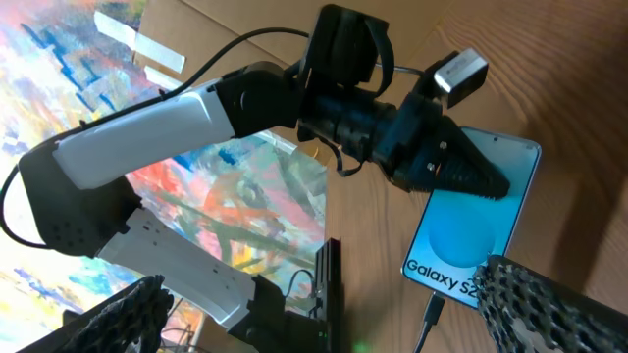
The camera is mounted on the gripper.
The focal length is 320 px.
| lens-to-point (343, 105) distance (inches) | 11.9 |
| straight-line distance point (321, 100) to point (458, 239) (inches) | 6.9 |
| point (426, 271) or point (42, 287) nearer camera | point (426, 271) |
